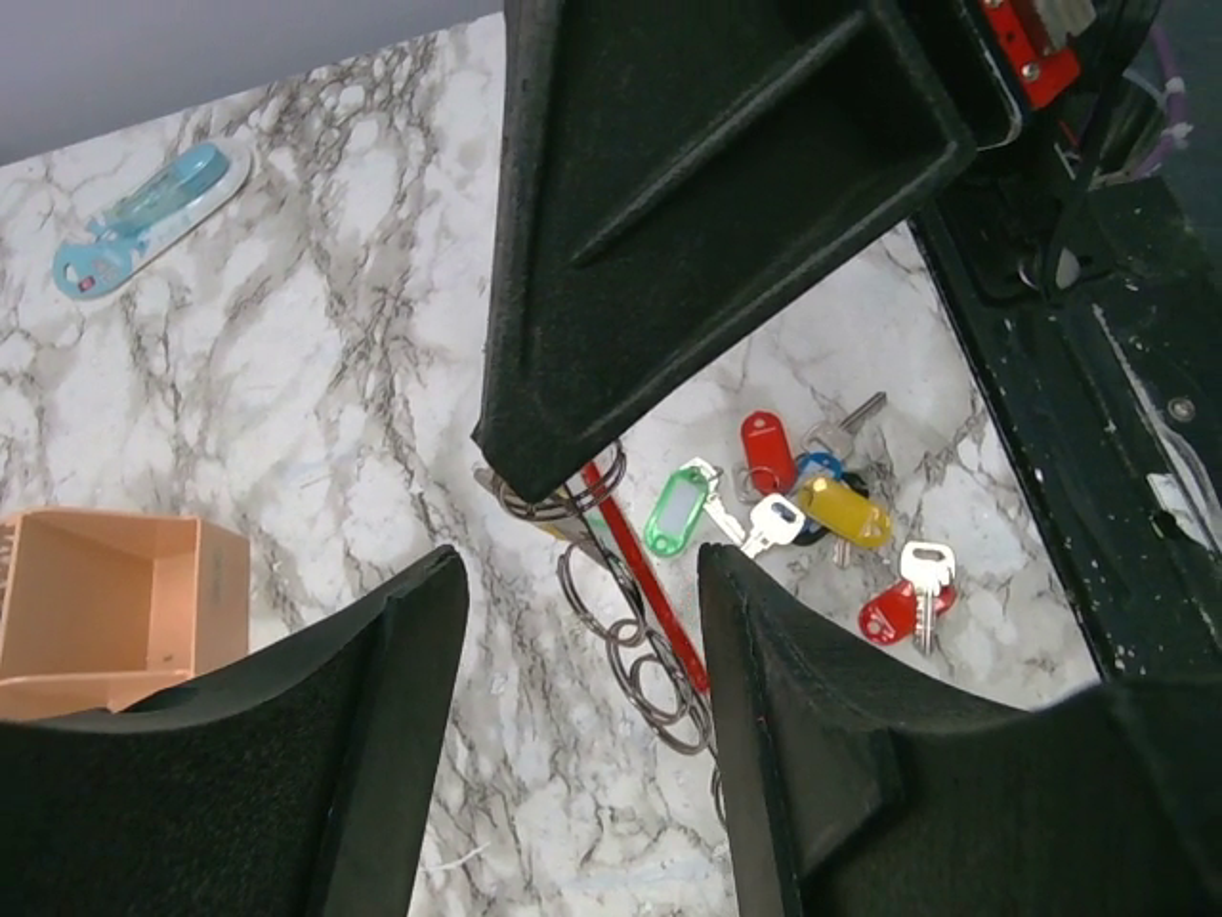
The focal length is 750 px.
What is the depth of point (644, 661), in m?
0.368
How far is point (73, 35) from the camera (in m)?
0.559
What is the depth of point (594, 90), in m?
0.101
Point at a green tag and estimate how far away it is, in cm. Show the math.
Position in the image: (676, 514)
Edges: (657, 554), (698, 472)
Size in pixels = sqrt((698 - 657)^2 + (554 - 472)^2) = 92 px
True size: about 4.8 cm
Distance = focal length * true size / size in pixels = 750 * 4.8 / 92 = 39.1 cm
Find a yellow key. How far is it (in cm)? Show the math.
Position in the image: (829, 501)
Edges: (802, 487), (887, 538)
Size in pixels = sqrt((887 - 802)^2 + (538 - 487)^2) = 99 px
True size: about 4.8 cm
Distance = focal length * true size / size in pixels = 750 * 4.8 / 99 = 36.4 cm
